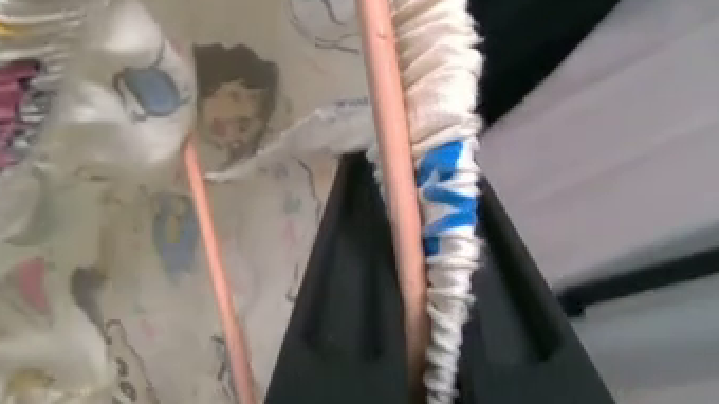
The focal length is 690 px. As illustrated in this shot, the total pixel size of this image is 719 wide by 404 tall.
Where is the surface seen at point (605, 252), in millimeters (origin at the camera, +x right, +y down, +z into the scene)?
(453, 92, 1279)

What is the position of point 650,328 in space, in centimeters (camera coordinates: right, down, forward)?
(49.4, 21.5, 118.5)

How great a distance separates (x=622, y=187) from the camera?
1.268m

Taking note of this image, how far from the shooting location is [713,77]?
1.145 meters

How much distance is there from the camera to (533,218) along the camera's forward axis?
142.5cm

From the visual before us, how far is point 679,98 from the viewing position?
3.900ft

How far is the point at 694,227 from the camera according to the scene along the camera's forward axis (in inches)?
45.26

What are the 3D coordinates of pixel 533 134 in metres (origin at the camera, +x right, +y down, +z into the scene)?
(0.359, -0.142, 1.422)

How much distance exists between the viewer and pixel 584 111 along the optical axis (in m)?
1.336

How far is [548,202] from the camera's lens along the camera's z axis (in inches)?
55.52

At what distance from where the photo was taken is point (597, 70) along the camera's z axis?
4.299 ft

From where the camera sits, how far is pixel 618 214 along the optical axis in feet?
4.157
